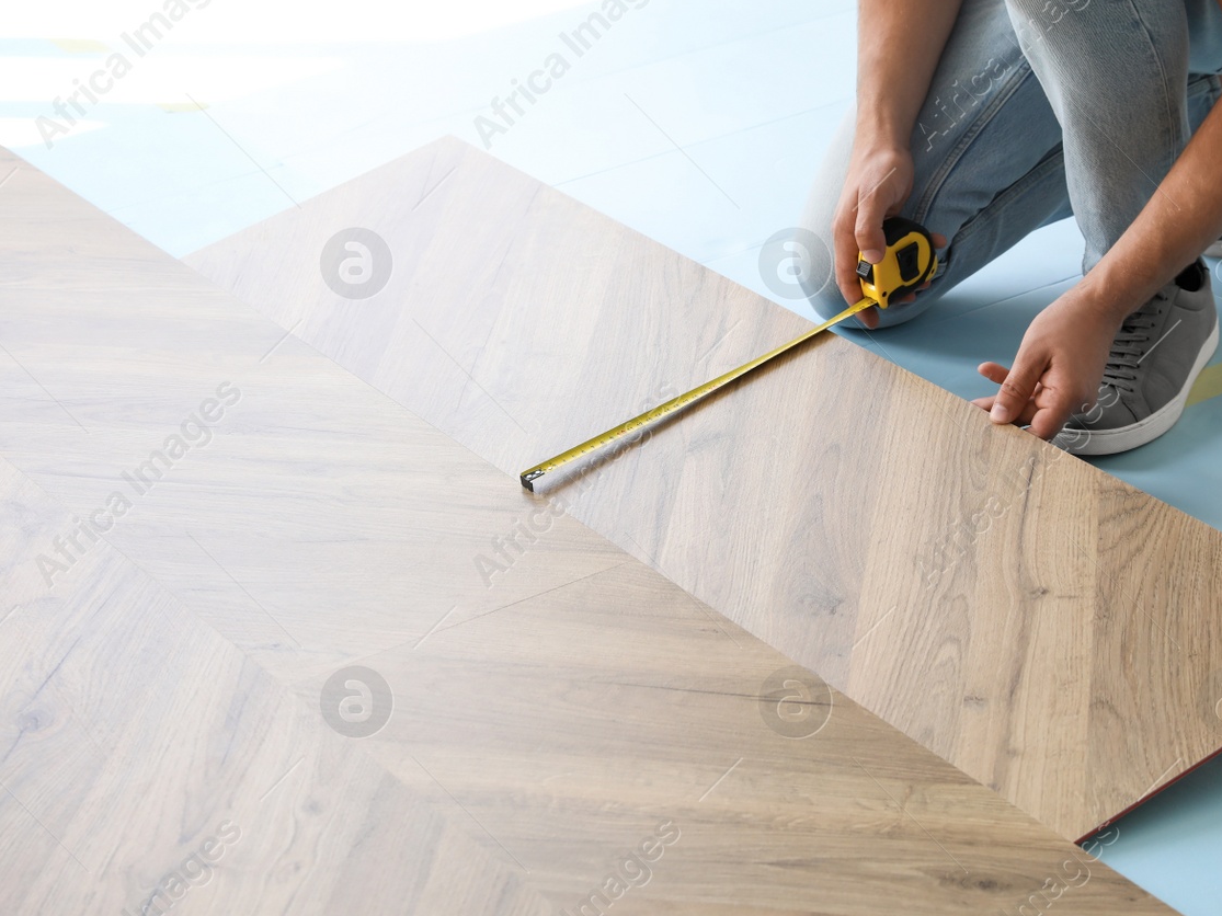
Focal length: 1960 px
The straight-line distance between the spot at pixel (286,664) and the laminate plank near (812,490) is 46 cm.
The tape measure near (874,287) has a depth from the camera of 184 cm.
Straight-line distance, the gray sneaker near (1149,369) to the tape measure near (874,287): 27 cm.
From the camera's viewpoint, the farther of the laminate plank near (812,490) and the spot at pixel (981,859) is the laminate plank near (812,490).
